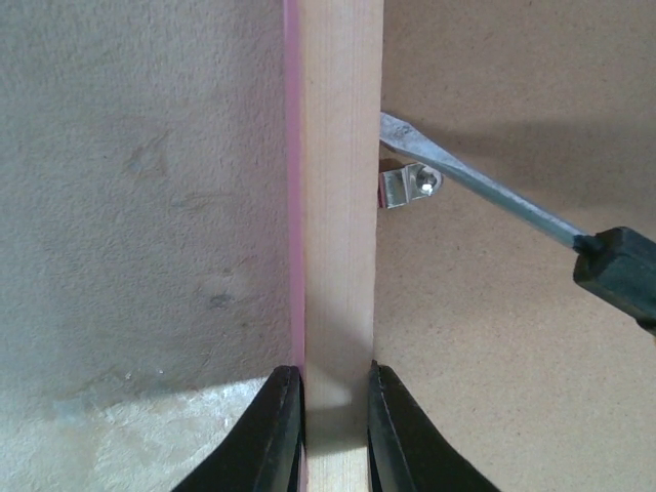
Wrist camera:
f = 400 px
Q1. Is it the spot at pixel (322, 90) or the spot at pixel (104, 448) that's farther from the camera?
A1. Comparing how far the spot at pixel (322, 90) and the spot at pixel (104, 448) are from the camera, the farther is the spot at pixel (104, 448).

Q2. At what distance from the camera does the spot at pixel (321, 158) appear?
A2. Measured from the camera, the spot at pixel (321, 158) is 72 mm away.

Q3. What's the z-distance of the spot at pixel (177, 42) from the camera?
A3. The camera is separated from the spot at pixel (177, 42) by 79 mm.

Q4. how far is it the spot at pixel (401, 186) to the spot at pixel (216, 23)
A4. The vector from the spot at pixel (401, 186) to the spot at pixel (216, 23) has a length of 50 mm.

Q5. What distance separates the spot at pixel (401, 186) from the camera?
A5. The picture puts the spot at pixel (401, 186) at a depth of 88 mm.

